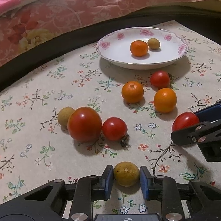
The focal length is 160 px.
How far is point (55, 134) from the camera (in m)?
0.208
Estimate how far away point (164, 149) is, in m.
0.186
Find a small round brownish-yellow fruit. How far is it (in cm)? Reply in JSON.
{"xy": [126, 174], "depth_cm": 14.6}
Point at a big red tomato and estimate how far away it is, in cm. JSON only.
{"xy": [85, 124], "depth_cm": 17.3}
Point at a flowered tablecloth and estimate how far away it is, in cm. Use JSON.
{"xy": [20, 138], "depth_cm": 20.7}
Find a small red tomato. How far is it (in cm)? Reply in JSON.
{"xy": [159, 79], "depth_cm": 23.3}
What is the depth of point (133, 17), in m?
0.356
